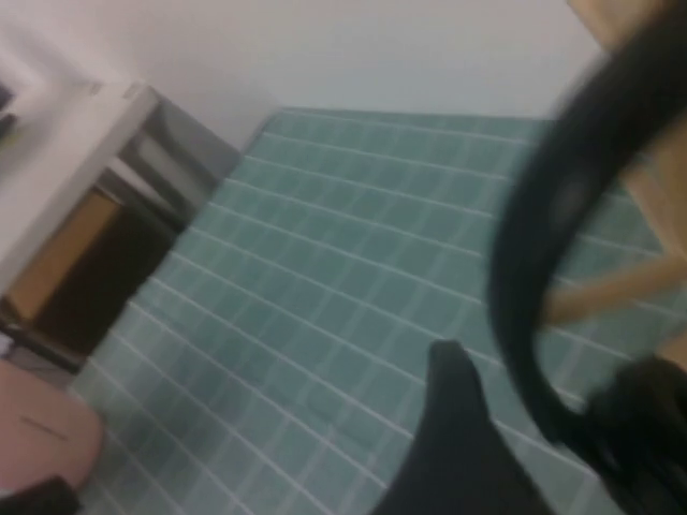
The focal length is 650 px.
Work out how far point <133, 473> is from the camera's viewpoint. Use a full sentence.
The z-distance from the camera to point <133, 473> is 478 mm.
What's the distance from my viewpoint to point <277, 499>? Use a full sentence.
Point <277, 499> has a depth from the camera of 395 mm.
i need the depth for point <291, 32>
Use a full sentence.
The depth of point <291, 32> is 494 mm.
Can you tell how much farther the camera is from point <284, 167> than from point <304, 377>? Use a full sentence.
Along the viewing axis, point <284, 167> lies beyond point <304, 377> by 164 mm.
